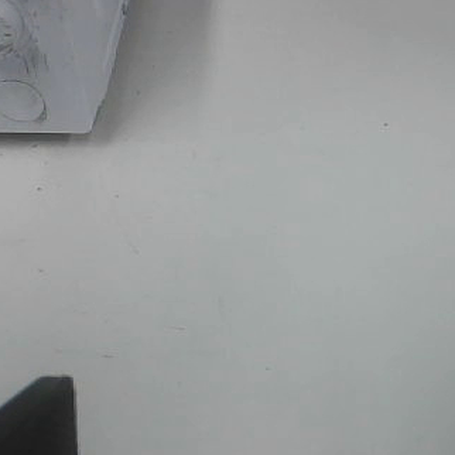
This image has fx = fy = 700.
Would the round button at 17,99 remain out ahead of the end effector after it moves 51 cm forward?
no
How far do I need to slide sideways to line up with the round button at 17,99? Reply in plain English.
Laterally, the round button at 17,99 lies away from the gripper tips by 0.171 m to the left.
